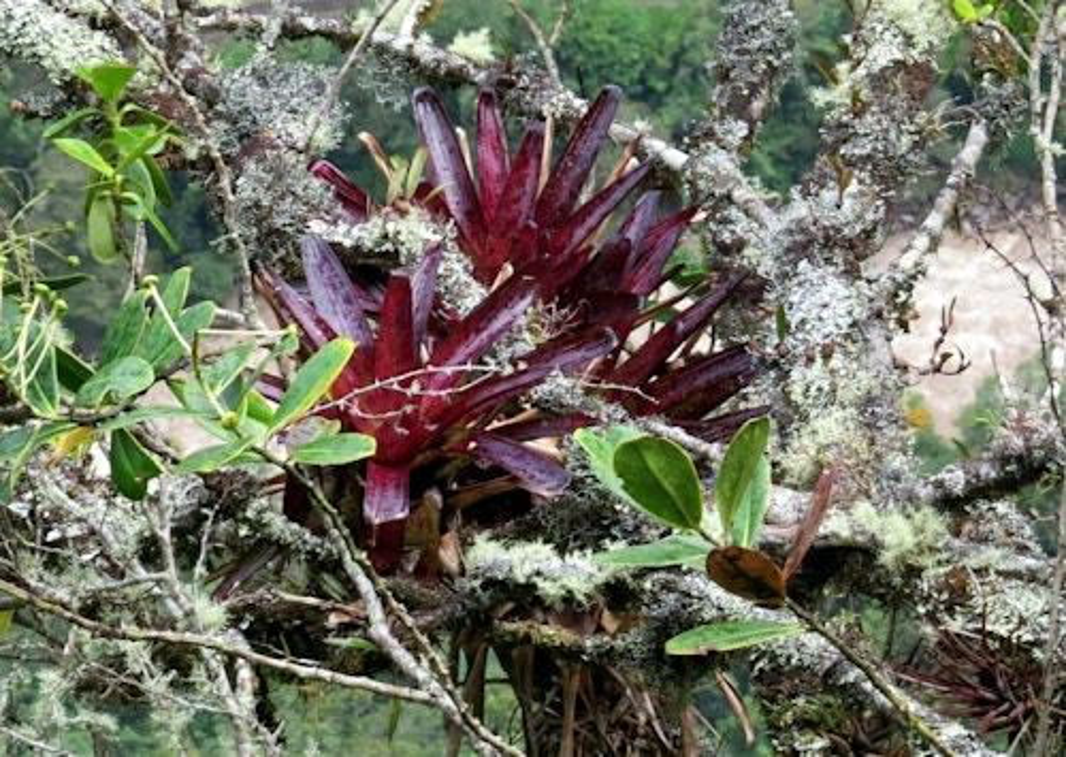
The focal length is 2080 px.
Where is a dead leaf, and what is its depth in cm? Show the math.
Location: (747, 574)
Edge pixels: (708, 555), (785, 596)
Apparent size = √((785 − 708)² + (596 − 555)²) = 87 px
Actual size ≈ 6.2 cm
Distance = focal length × actual size / apparent size = 2080 × 6.2 / 87 = 148.2 cm
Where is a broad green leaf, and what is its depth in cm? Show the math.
Location: (730, 636)
Edge pixels: (666, 645), (802, 627)
Apparent size = √((802 − 666)² + (645 − 627)²) = 137 px
Actual size ≈ 10.3 cm
Distance = focal length × actual size / apparent size = 2080 × 10.3 / 137 = 156.4 cm
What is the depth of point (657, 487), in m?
1.50
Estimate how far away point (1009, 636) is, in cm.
194.4
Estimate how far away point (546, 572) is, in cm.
204.6
